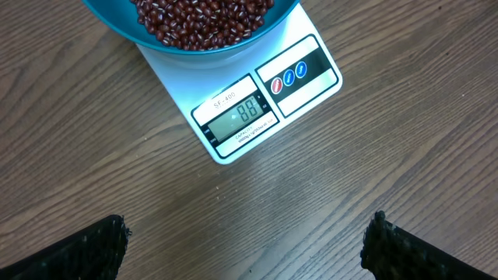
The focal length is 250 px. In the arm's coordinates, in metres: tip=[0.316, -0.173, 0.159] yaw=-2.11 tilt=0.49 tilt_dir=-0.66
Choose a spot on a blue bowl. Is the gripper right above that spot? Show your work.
Blue bowl: at (118, 12)
Going straight down, the gripper lands at: (238, 177)
Offset right in the image ≈ -0.095 m
Offset up in the image ≈ 0.135 m
Image right, in the arm's axes = (cos(yaw), sin(yaw)) = (cos(-2.11), sin(-2.11)) = (-0.513, -0.858)
Image up, in the arm's axes = (-sin(yaw), cos(yaw)) = (0.858, -0.513)
Move = offset right · image right + offset up · image up = -0.095 · (-0.513, -0.858) + 0.135 · (0.858, -0.513) = (0.165, 0.012) m
Goal = tip + move = (0.316, -0.173) + (0.165, 0.012) = (0.481, -0.161) m
Distance to move = √(0.165² + 0.012²) = 0.165 m
Lined up (within 0.02 m)? 0.165 ≥ 0.02, so no
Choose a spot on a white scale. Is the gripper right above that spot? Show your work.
White scale: at (243, 93)
Going straight down, the gripper lands at: (238, 177)
Offset right in the image ≈ 0.003 m
Offset up in the image ≈ 0.082 m
Image right, in the arm's axes = (cos(yaw), sin(yaw)) = (cos(-2.11), sin(-2.11)) = (-0.513, -0.858)
Image up, in the arm's axes = (-sin(yaw), cos(yaw)) = (0.858, -0.513)
Move = offset right · image right + offset up · image up = 0.003 · (-0.513, -0.858) + 0.082 · (0.858, -0.513) = (0.069, -0.045) m
Goal = tip + move = (0.316, -0.173) + (0.069, -0.045) = (0.385, -0.218) m
Distance to move = √(0.069² + (-0.045)²) = 0.082 m
Lined up (within 0.02 m)? 0.082 ≥ 0.02, so no
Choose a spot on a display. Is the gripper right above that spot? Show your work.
Display: at (243, 113)
Going straight down, the gripper lands at: (238, 177)
Offset right in the image ≈ 0.003 m
Offset up in the image ≈ 0.063 m
Image right, in the arm's axes = (cos(yaw), sin(yaw)) = (cos(-2.11), sin(-2.11)) = (-0.513, -0.858)
Image up, in the arm's axes = (-sin(yaw), cos(yaw)) = (0.858, -0.513)
Move = offset right · image right + offset up · image up = 0.003 · (-0.513, -0.858) + 0.063 · (0.858, -0.513) = (0.053, -0.035) m
Goal = tip + move = (0.316, -0.173) + (0.053, -0.035) = (0.369, -0.208) m
Distance to move = √(0.053² + (-0.035)²) = 0.064 m
Lined up (within 0.02 m)? 0.064 ≥ 0.02, so no
